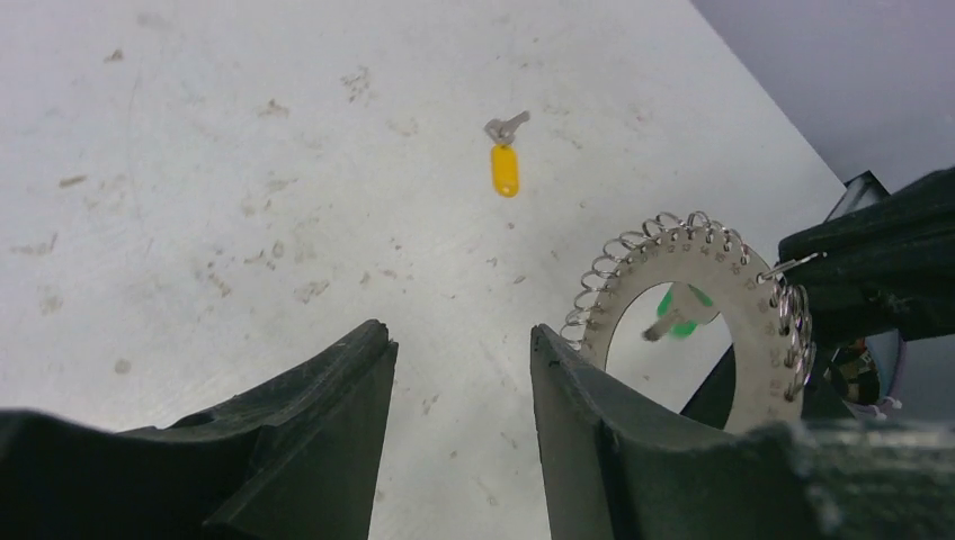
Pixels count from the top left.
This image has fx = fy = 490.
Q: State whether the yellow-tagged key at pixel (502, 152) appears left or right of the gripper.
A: right
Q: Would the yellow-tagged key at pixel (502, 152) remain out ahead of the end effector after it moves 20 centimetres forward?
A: yes
